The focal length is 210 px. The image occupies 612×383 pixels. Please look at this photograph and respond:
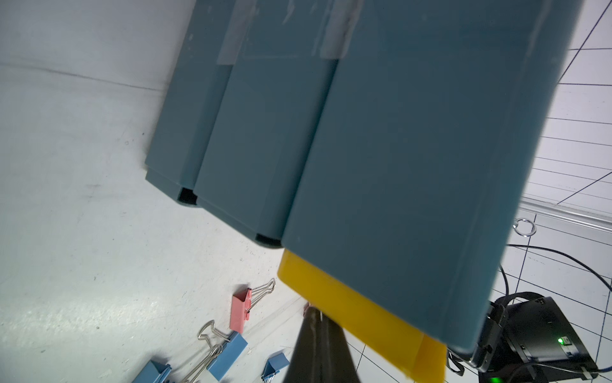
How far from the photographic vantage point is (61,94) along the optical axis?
130mm

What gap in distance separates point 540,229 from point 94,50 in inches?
38.09

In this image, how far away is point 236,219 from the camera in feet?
0.346

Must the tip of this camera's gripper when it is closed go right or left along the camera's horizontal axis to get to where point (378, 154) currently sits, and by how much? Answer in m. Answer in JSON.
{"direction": "right", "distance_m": 0.021}

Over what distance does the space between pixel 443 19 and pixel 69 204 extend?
228 millimetres

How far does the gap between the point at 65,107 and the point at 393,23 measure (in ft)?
0.627

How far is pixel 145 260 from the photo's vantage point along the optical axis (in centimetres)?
19.3

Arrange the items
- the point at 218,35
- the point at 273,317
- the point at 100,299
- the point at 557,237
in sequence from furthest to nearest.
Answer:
the point at 557,237
the point at 273,317
the point at 100,299
the point at 218,35

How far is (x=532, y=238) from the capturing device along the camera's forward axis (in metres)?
0.641

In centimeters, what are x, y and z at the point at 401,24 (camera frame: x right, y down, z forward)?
(3.0, -5.5, 7.5)

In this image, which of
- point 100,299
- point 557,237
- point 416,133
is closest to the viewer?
point 416,133

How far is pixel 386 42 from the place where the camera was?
7.7 cm

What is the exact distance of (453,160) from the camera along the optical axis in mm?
61

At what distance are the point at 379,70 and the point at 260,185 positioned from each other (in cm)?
6.6

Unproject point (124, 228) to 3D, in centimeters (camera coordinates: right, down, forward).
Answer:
(-15.6, 2.7, 17.4)

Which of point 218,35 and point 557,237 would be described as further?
point 557,237

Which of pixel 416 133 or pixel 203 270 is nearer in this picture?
pixel 416 133

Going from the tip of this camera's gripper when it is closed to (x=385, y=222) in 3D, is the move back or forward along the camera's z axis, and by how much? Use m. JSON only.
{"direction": "back", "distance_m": 0.026}

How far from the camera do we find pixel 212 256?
25.0 centimetres

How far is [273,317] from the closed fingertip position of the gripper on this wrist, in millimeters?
347

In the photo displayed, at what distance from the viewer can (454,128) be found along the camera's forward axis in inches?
2.44

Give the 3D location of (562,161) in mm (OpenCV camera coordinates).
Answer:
(521, -61, 455)

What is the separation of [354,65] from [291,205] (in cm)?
5.8

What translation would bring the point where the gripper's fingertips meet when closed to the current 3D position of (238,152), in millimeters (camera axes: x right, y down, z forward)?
(-40, -70, 16)

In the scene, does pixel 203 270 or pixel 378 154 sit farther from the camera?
pixel 203 270

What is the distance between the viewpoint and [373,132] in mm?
75
